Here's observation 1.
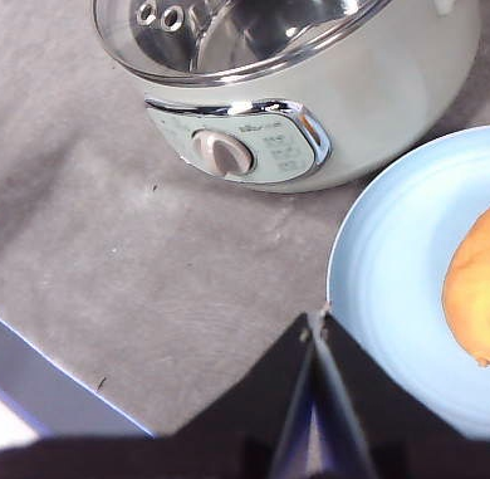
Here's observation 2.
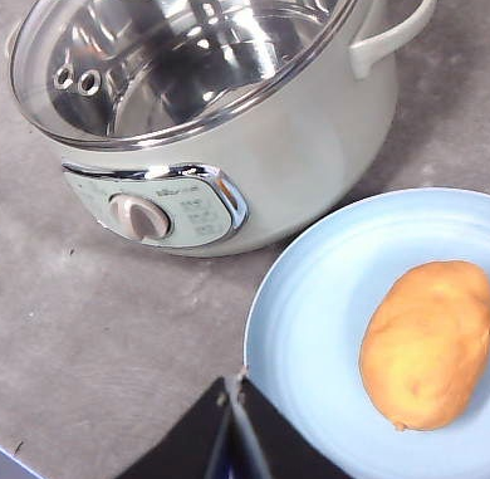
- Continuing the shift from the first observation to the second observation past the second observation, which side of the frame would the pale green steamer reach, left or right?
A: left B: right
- A: left
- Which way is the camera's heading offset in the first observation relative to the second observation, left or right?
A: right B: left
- B: left
